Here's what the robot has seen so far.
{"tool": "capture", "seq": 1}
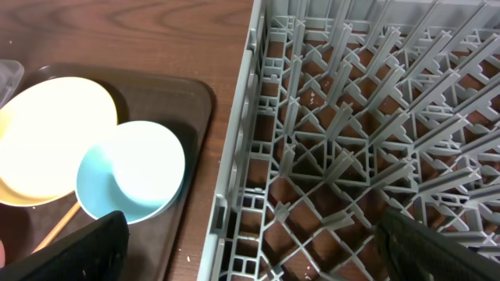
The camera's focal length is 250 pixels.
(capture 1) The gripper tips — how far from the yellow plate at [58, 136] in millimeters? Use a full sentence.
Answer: The yellow plate at [58, 136] is located 373 millimetres from the end effector's fingertips.
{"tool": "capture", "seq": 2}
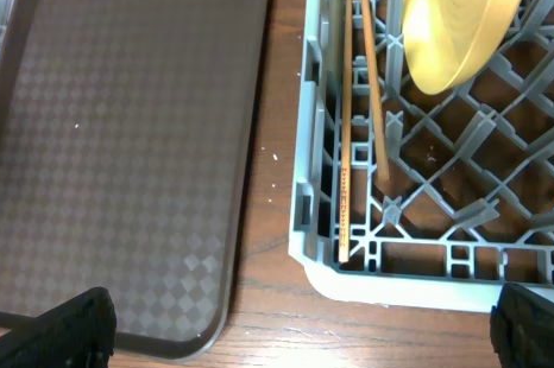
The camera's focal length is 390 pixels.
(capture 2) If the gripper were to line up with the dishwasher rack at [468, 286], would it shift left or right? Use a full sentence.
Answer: The lateral correction needed for the dishwasher rack at [468, 286] is to the right.
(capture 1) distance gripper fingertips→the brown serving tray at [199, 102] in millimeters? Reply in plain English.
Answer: Straight-line range from the fingertips to the brown serving tray at [199, 102]: 292 millimetres.
